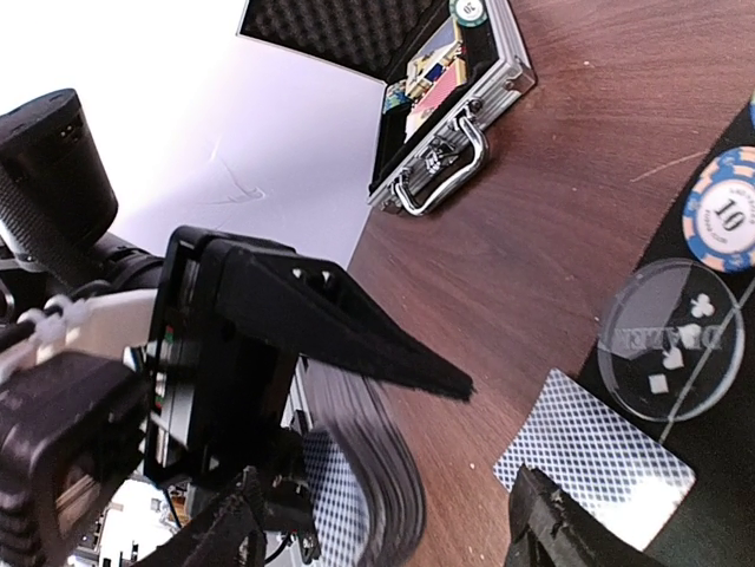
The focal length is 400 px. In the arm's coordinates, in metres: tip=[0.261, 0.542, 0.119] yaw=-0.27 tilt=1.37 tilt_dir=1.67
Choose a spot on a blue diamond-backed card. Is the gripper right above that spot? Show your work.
Blue diamond-backed card: at (622, 477)
Where the gripper would land: (390, 495)
Offset right in the picture ≈ 0.011 m
Offset up in the picture ≈ 0.004 m
Picture right, in the arm's axes = (cos(yaw), sin(yaw)) = (cos(-0.27), sin(-0.27)) = (0.964, -0.267)
Picture up, in the arm's axes = (-sin(yaw), cos(yaw)) = (0.267, 0.964)
Move = offset right * picture right + offset up * picture up = 0.011 * (0.964, -0.267) + 0.004 * (0.267, 0.964) = (0.012, 0.001) m
New position = tip + move = (0.261, 0.542) + (0.012, 0.001) = (0.273, 0.543) m
Length of the move = sqrt(0.012^2 + 0.001^2) = 0.012 m
Lined up (within 0.02 m)? 0.012 < 0.02, so yes
